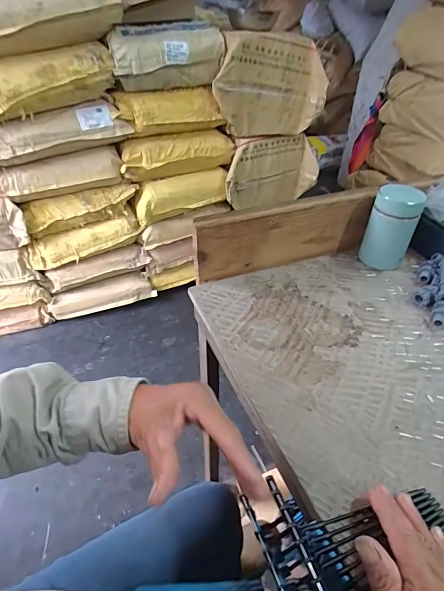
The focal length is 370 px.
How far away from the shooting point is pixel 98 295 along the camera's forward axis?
1.476 meters

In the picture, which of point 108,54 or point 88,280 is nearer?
point 108,54

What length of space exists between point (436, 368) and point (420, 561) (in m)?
0.229

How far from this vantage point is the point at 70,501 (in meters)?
1.011

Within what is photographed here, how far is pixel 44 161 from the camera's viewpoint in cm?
116.8

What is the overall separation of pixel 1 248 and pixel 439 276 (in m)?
1.305

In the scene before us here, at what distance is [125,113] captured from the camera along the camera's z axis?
119.4 centimetres

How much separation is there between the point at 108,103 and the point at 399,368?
1177 millimetres

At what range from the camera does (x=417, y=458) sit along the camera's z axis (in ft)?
1.120

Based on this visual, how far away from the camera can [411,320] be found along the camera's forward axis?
0.484 meters

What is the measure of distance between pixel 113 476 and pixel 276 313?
835 mm

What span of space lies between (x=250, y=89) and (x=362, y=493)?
1261mm

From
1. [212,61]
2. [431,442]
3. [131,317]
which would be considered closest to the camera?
[431,442]

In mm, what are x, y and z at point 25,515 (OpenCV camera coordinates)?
(-524, 589, 993)

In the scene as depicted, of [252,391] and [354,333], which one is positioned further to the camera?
[354,333]

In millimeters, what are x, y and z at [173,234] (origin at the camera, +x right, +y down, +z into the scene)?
(-192, -242, 1473)

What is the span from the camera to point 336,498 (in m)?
0.313

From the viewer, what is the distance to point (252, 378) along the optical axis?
0.406m

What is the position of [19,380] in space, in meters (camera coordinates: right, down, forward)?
(-0.170, 0.072, 0.313)

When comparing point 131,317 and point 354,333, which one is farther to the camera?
point 131,317

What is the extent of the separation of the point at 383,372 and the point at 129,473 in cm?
87.9

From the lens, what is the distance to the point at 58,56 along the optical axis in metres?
1.031

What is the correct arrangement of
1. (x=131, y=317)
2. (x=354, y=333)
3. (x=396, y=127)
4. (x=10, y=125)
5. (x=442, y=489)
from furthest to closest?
(x=396, y=127)
(x=131, y=317)
(x=10, y=125)
(x=354, y=333)
(x=442, y=489)
